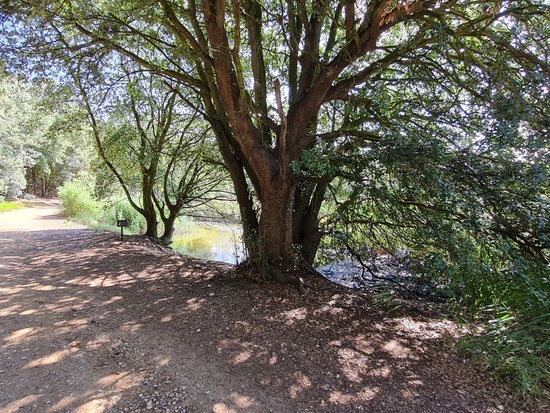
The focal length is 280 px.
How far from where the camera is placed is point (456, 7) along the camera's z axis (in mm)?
3635

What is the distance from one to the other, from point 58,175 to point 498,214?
114 feet

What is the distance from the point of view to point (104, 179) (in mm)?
9227

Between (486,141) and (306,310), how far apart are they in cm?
294

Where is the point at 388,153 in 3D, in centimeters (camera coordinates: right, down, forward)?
(130, -60, 318)

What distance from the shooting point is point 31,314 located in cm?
340

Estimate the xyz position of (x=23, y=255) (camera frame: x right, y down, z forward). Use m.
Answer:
(-5.49, 1.07, 6.08)

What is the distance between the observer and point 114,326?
10.6 feet

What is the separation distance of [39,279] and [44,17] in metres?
4.28

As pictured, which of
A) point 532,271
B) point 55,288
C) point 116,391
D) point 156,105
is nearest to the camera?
point 116,391

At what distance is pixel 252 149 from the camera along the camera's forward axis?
176 inches

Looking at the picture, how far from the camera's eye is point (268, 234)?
15.9 feet

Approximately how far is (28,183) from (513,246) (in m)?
35.5

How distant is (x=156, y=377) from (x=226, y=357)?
26.2 inches

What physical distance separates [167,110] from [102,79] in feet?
6.79

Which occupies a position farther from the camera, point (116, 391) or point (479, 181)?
point (479, 181)

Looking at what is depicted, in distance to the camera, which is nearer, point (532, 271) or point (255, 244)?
point (532, 271)

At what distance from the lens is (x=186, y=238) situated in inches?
564

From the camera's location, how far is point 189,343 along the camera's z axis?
2.98 metres

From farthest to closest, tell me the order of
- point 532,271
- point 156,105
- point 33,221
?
point 33,221 → point 156,105 → point 532,271

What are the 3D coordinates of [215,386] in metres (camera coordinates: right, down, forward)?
(-0.50, 1.51, 2.34)

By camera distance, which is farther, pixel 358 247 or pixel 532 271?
pixel 358 247

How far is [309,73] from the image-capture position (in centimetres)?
472
